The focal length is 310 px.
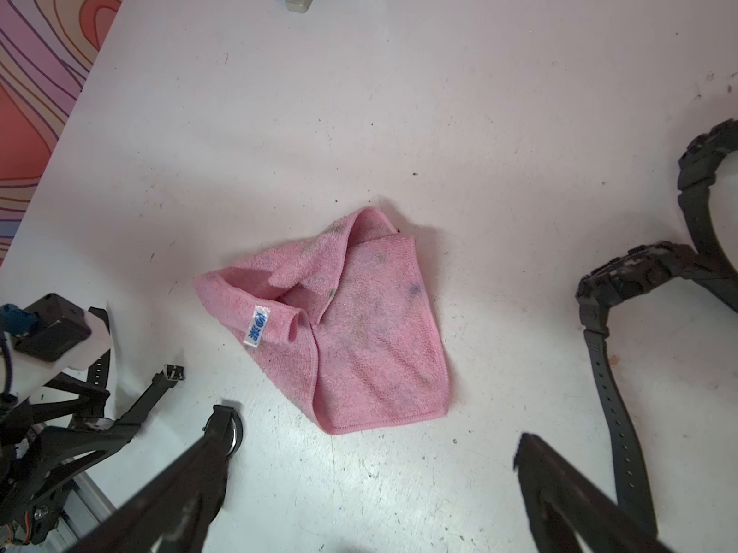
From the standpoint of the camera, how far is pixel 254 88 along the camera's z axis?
38.1cm

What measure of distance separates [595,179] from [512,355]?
0.139 m

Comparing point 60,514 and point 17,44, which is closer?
point 60,514

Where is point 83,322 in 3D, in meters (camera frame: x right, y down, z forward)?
(-0.217, 0.033, 0.238)

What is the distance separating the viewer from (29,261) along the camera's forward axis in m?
0.486

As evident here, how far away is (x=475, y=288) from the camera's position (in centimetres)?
24.7

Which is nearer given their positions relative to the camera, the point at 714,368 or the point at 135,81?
the point at 714,368

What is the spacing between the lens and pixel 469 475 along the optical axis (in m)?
0.225

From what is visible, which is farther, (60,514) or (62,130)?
(62,130)

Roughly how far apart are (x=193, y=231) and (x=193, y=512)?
13.81 inches

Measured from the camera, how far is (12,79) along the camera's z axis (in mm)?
499

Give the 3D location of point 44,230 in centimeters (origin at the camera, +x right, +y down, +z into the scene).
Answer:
(-50.6, -6.7, 48.8)

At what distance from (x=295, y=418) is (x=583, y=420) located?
227 millimetres

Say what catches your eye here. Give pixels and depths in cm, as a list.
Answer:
- cloth [357,325]: 26.6 cm

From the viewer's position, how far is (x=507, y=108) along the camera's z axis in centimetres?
26.6

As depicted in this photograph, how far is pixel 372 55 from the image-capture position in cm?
32.8

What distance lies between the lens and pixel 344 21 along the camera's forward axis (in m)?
0.351

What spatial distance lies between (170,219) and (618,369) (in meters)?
0.470
